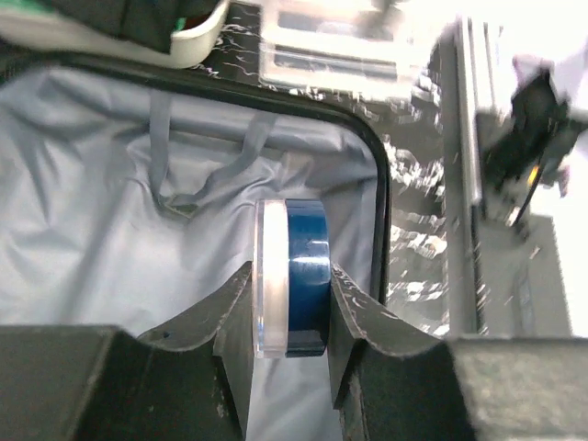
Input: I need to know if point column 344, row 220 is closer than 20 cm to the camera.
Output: Nope
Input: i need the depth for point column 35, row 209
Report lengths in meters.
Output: 0.392 m
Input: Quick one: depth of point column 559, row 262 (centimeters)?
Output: 46.4 cm
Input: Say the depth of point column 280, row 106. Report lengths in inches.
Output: 14.8 in
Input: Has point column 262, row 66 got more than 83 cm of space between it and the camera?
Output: Nope
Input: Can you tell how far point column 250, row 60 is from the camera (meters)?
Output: 0.550 m
